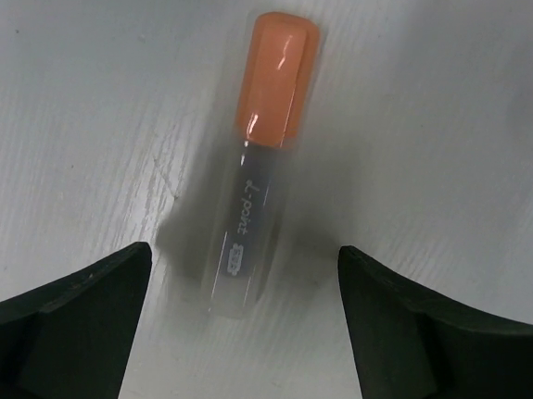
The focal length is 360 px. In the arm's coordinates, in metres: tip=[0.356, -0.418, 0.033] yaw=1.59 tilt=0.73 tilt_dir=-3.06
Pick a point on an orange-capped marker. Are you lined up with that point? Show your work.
Orange-capped marker: pixel (285, 40)
Going straight down, the gripper lands at: (243, 250)
Error right in the picture ~ 0.016 m
Error up in the picture ~ 0.077 m
Picture right, in the arm's axes = (cos(yaw), sin(yaw)) = (cos(1.59), sin(1.59)) = (-0.019, 1.000)
Picture up, in the arm's axes = (-sin(yaw), cos(yaw)) = (-1.000, -0.019)
Move = error right * picture right + error up * picture up = 0.016 * (-0.019, 1.000) + 0.077 * (-1.000, -0.019) = (-0.077, 0.015) m
New position = tip + move = (0.356, -0.418) + (-0.077, 0.015) = (0.279, -0.403) m
Length of the move = sqrt((-0.077)**2 + 0.015**2) = 0.078 m
Lined up (within 0.02 m)? 0.078 >= 0.02, so no
